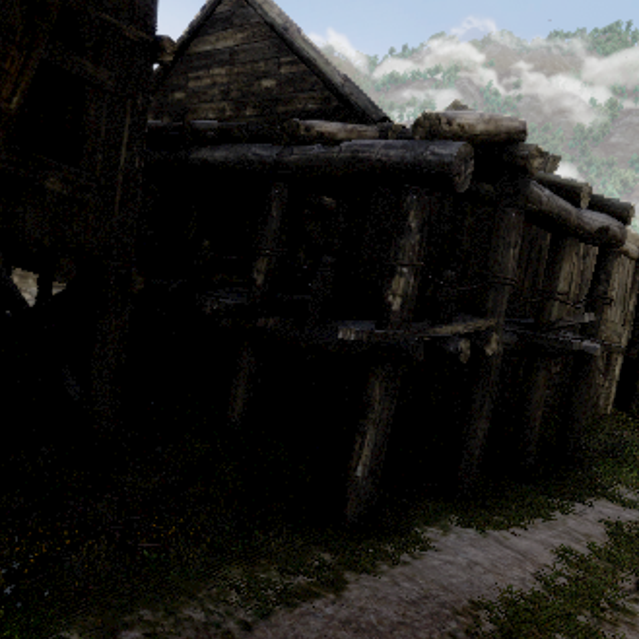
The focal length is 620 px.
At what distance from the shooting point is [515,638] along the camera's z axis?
18.8 ft

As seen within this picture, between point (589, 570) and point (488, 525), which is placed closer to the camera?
point (589, 570)

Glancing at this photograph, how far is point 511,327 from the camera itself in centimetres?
1136

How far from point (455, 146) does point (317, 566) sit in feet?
16.6

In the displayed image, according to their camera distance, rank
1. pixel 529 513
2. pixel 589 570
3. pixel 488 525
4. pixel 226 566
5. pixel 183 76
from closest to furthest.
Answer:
pixel 226 566 < pixel 589 570 < pixel 488 525 < pixel 529 513 < pixel 183 76

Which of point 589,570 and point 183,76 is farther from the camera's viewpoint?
point 183,76

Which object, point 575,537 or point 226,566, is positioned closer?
point 226,566

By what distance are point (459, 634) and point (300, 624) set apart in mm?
1525

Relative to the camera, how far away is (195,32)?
14.6m

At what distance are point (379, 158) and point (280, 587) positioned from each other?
212 inches

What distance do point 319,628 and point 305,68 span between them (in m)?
10.3

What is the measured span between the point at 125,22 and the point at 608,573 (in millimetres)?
8796

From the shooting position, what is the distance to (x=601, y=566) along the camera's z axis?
7895 millimetres

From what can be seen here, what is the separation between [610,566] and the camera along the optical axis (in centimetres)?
797

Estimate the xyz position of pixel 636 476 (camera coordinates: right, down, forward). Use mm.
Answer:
(6400, 3283, 12902)

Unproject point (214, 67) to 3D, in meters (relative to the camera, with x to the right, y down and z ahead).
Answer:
(-2.35, -5.37, 14.19)

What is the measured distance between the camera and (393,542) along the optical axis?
7.04m

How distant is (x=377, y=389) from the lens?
7.83 metres

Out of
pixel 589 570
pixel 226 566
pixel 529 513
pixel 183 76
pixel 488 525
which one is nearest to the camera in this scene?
pixel 226 566

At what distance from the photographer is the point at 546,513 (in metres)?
9.24

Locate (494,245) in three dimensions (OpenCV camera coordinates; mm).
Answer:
(2544, -1017, 9676)

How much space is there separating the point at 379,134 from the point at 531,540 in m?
6.89

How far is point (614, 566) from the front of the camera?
8.00 meters
